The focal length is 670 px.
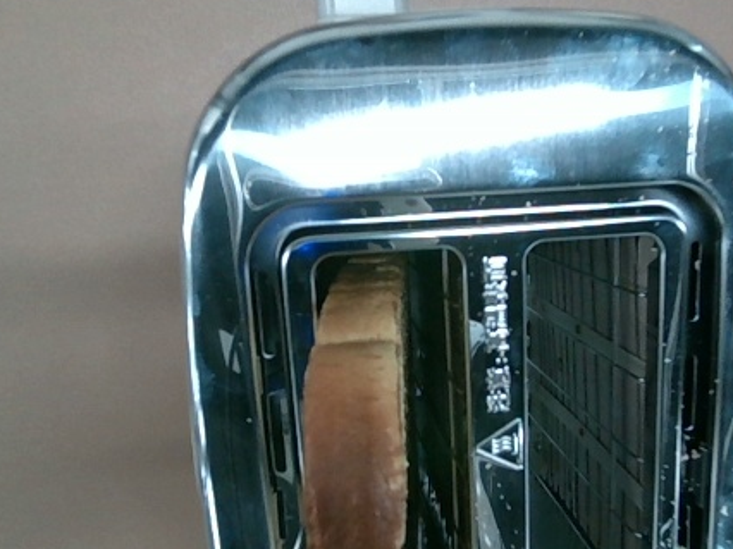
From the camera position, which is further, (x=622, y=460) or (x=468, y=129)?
(x=622, y=460)

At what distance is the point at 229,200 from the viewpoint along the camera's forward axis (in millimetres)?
154

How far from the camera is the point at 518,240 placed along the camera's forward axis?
0.16 meters

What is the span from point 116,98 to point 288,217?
0.21m

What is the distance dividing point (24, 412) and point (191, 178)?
0.828 ft

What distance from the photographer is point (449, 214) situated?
158mm

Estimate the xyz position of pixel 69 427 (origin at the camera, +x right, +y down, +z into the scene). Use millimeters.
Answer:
(-153, 79, 351)

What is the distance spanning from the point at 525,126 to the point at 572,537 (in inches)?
5.64

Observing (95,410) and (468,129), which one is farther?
(95,410)

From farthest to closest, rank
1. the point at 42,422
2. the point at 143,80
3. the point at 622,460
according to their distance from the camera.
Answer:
the point at 42,422
the point at 143,80
the point at 622,460

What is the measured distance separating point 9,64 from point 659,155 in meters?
0.29

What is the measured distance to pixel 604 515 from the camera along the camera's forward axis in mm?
202

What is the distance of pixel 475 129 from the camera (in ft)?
0.51

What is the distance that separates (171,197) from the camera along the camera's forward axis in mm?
335

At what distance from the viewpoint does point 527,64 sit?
6.04 inches

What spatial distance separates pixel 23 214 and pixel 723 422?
1.029ft

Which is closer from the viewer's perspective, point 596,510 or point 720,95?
point 720,95

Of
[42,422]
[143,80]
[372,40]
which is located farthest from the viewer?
[42,422]

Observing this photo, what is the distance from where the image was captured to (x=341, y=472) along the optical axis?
0.391ft

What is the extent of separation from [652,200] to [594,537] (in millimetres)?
115

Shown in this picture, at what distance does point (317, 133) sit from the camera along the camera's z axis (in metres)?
0.15

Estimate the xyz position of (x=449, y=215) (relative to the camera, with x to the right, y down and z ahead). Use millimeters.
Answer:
(20, -14, 158)

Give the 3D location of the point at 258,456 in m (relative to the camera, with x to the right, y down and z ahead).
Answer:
(-0.026, 0.045, 0.166)
